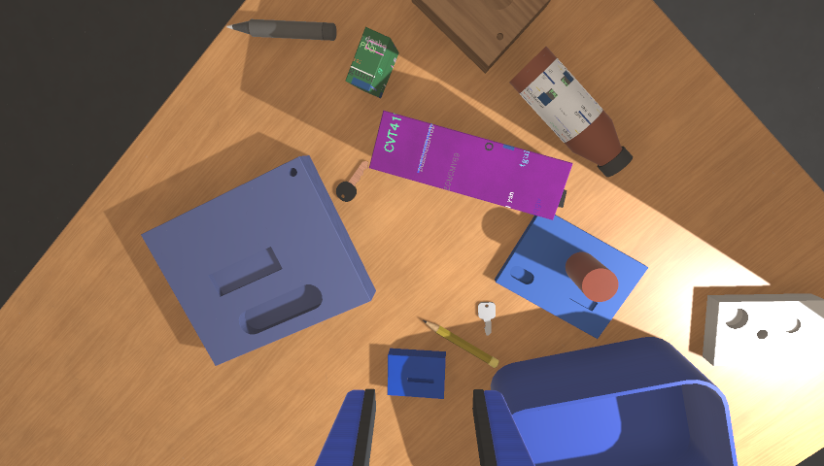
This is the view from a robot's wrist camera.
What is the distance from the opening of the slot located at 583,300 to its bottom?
0.4 cm
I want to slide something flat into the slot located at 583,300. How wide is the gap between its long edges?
1.1 cm
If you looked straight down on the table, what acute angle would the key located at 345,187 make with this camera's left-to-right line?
44°
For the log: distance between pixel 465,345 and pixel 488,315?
4.3 cm
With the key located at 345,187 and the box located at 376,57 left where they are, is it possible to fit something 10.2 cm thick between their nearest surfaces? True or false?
False
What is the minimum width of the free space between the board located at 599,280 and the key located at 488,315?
2.4 cm
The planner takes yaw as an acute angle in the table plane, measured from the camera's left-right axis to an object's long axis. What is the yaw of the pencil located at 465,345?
31°
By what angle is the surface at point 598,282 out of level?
0°
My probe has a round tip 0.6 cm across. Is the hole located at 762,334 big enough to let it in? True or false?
True
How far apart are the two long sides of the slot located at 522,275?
1.4 cm
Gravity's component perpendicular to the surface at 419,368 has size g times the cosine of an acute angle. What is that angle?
0°
